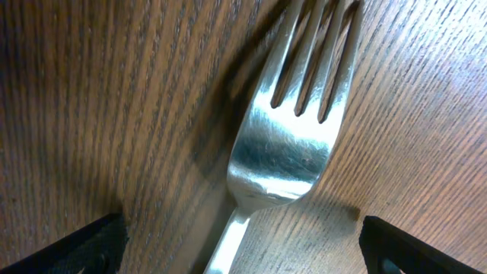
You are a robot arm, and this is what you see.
The picture puts the fork at a depth of 3 inches.
Relative to the end effector, the fork falls on the right.
The camera sees the utensil handle at a depth of 4 inches.
